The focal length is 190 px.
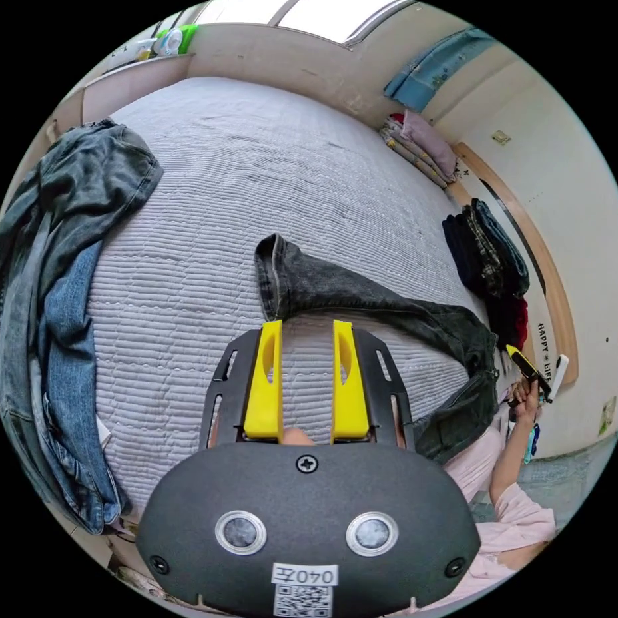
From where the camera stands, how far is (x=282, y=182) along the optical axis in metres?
0.388

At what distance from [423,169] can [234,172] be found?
174.8cm

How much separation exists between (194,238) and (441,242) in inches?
38.35

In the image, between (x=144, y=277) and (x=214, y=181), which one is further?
(x=214, y=181)

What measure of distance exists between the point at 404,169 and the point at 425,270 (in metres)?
0.995

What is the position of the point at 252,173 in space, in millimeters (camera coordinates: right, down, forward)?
(-131, -313, 359)

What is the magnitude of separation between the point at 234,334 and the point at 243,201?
25.9 centimetres

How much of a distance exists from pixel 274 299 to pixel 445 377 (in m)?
0.468

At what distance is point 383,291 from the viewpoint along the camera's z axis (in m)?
0.329

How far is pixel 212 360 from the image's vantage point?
0.682 feet

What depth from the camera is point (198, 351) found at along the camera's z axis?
0.672 ft

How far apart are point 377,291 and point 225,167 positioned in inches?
16.94

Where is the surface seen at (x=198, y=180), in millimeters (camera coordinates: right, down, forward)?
(-224, -263, 292)

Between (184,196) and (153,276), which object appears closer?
(153,276)

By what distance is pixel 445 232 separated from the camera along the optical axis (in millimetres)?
809

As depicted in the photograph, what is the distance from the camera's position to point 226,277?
25.5cm

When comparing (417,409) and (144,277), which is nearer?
(144,277)

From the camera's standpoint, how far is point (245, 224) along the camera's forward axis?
0.303m

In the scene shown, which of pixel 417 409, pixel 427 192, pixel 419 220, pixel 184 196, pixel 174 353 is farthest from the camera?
pixel 427 192

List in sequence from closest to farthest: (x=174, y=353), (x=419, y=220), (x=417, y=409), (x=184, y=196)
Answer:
(x=174, y=353)
(x=184, y=196)
(x=417, y=409)
(x=419, y=220)

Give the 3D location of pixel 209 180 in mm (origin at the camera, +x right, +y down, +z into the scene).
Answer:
(-205, -268, 305)

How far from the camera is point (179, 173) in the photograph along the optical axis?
0.282m

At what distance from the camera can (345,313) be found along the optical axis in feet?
1.037
